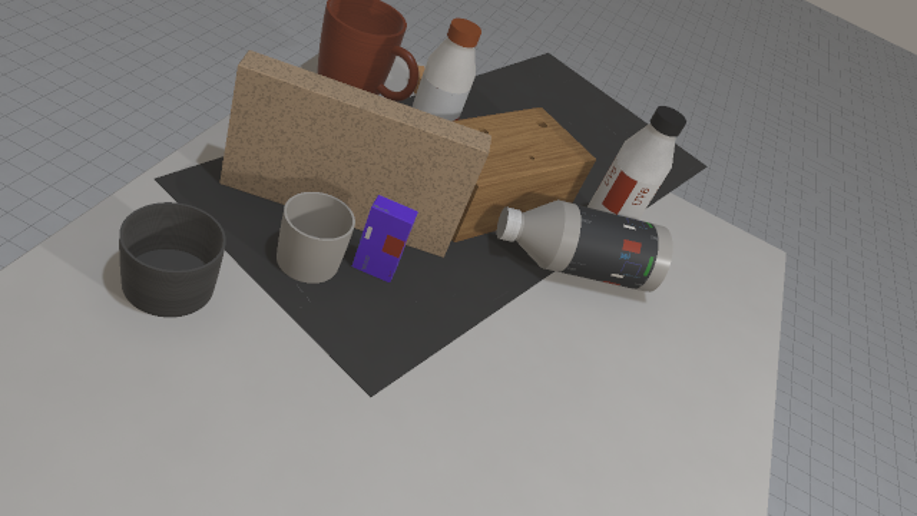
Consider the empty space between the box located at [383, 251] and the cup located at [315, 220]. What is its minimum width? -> 9 millimeters
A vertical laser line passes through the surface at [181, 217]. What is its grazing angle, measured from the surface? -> 2 degrees
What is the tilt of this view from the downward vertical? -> 50 degrees
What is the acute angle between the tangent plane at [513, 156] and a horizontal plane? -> 0 degrees
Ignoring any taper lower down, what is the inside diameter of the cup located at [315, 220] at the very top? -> 52 millimeters
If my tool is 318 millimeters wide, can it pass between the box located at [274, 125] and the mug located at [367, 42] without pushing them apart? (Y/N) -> N
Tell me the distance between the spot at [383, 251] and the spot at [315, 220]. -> 64 millimeters
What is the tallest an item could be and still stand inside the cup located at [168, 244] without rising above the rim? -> 45 millimeters
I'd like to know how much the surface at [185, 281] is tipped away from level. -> 88 degrees
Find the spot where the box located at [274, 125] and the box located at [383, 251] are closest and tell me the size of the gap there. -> 31 millimeters
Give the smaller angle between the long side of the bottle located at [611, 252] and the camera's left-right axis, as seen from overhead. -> 2 degrees
